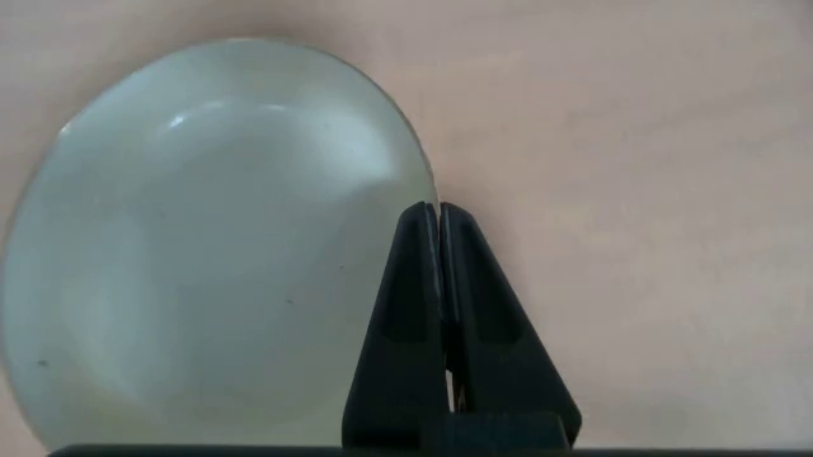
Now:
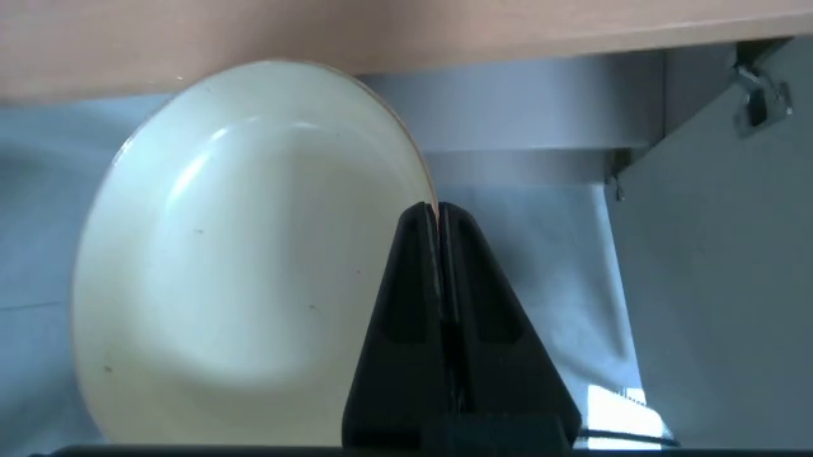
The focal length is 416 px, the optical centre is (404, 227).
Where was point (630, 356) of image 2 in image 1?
out of view
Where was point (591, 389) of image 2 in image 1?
out of view
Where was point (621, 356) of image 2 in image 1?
out of view
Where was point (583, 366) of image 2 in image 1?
out of view
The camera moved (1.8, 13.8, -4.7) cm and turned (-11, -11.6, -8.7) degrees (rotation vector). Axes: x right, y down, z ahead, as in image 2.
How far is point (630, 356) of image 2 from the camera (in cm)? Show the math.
In image 1: out of view, so can't triangulate
Estimated depth ~ 85.7 cm
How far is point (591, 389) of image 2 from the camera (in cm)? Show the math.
In image 1: out of view, so can't triangulate
Estimated depth ~ 86.9 cm
